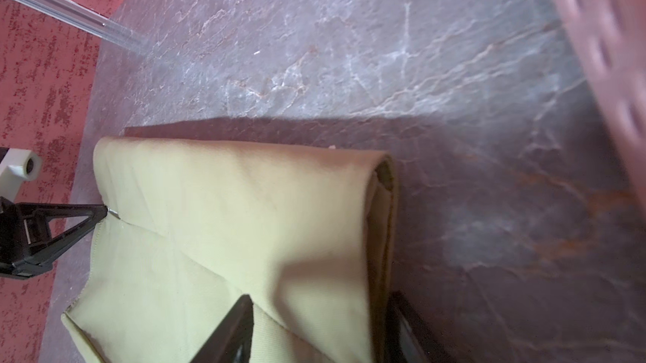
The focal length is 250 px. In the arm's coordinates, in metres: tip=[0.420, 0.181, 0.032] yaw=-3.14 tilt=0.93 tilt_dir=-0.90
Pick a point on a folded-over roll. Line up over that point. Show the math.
Folded-over roll: pixel (189, 222)
Going straight down, the gripper lands at: (320, 311)
Gap right in the image ≈ -0.107 m
Gap up in the image ≈ 0.031 m
Image right, in the arm's axes = (cos(yaw), sin(yaw)) = (cos(-3.14), sin(-3.14)) = (-1.000, -0.002)
Image up, in the arm's axes = (-sin(yaw), cos(yaw)) = (0.002, -1.000)
Move = gap right × image right + gap up × image up = -0.107 × (-1.000, -0.002) + 0.031 × (0.002, -1.000) = (0.107, -0.031) m
New position = tip + move = (0.420, 0.181) + (0.107, -0.031) = (0.527, 0.150) m
Length of the move = √(0.107² + (-0.031)²) = 0.111 m
Already lined up (within 0.02 m)? 0.111 ≥ 0.02, so no
